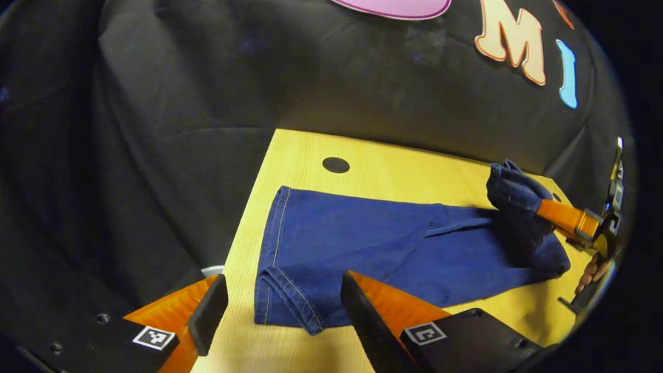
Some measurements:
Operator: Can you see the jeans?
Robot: Yes
